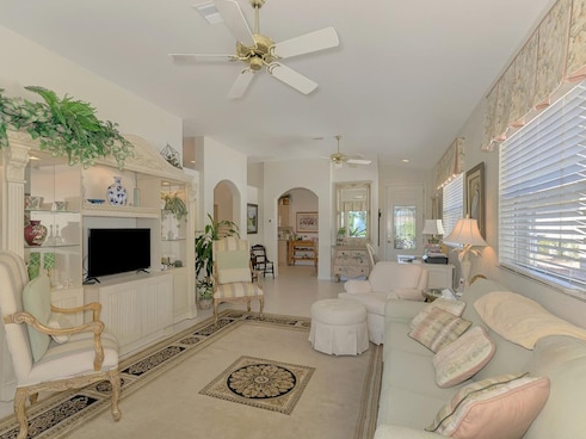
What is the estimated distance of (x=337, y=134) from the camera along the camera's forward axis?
5.76m

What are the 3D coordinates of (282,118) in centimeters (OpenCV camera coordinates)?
(-16, -142, 493)

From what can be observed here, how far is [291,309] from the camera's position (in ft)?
17.6

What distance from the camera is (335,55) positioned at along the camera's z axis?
9.94ft

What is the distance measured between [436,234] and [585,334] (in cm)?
528

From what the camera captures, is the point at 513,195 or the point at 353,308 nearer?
the point at 513,195

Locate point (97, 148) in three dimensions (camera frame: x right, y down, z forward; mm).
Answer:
(-1713, -616, 2974)

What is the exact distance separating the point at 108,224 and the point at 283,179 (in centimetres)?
531

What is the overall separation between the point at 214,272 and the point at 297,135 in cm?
268

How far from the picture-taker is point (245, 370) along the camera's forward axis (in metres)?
3.06

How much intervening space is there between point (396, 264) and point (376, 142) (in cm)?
263

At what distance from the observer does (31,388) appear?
2.07 m

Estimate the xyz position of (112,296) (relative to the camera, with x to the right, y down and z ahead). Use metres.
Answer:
(-1.80, 0.77, 3.34)

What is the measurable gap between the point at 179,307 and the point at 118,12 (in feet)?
11.1

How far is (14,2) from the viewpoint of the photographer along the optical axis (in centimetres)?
251

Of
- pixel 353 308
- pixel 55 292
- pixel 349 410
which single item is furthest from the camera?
pixel 353 308

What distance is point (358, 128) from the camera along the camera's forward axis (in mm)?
5339

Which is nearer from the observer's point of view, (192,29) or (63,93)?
(192,29)

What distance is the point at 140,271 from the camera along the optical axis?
409 centimetres

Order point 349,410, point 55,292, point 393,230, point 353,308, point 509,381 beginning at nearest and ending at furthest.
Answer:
point 509,381, point 349,410, point 55,292, point 353,308, point 393,230

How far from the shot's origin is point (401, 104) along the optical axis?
422cm

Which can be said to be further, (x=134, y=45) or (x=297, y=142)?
(x=297, y=142)

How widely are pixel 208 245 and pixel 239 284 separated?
1011 mm
